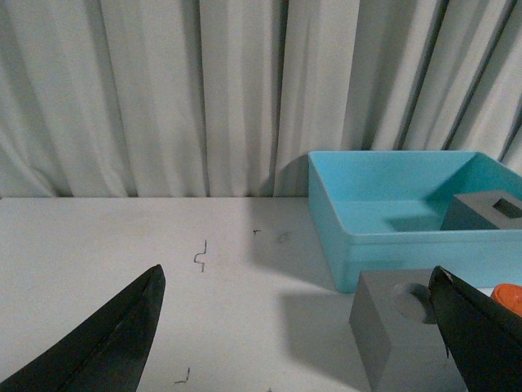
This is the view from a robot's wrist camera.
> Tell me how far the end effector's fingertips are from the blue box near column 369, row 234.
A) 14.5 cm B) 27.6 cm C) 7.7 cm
B
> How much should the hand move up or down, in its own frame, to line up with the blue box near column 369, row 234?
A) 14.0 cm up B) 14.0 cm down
B
